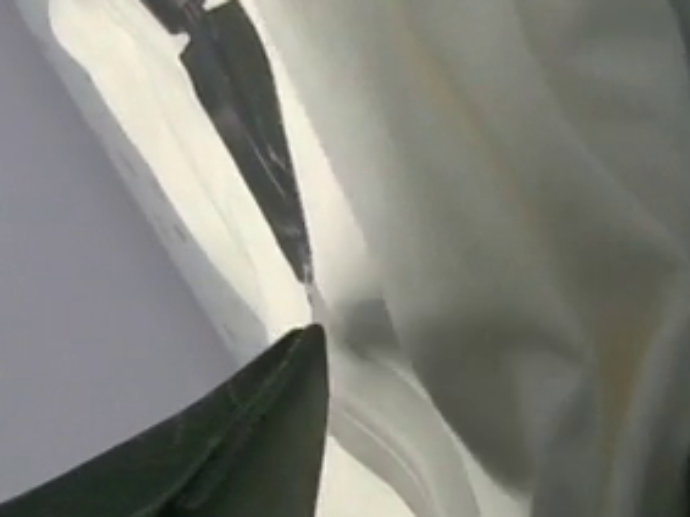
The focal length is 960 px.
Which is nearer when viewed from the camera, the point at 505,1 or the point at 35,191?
the point at 505,1

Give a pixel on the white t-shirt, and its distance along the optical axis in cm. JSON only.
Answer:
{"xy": [486, 125], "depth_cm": 9.6}

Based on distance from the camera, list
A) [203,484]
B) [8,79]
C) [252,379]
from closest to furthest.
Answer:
[203,484], [252,379], [8,79]

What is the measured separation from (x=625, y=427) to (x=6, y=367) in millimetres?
692

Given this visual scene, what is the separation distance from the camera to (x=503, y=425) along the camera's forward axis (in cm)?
10.3

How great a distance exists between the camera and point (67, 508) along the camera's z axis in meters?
0.08

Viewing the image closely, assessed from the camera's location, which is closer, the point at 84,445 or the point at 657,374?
the point at 657,374

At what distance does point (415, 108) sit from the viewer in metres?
0.10

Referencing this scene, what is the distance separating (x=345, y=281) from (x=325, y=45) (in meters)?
0.05

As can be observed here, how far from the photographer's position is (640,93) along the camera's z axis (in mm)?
94

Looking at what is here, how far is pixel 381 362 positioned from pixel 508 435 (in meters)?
0.04

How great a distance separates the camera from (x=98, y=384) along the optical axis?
2.470 feet

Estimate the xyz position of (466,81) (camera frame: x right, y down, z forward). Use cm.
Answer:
(1.2, -1.8, 9.6)

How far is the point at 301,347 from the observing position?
138 mm

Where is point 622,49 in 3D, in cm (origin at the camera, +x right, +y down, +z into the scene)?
(2.8, -2.1, 9.4)

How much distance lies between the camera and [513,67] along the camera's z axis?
9.4 cm

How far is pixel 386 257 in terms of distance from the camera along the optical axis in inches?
3.99
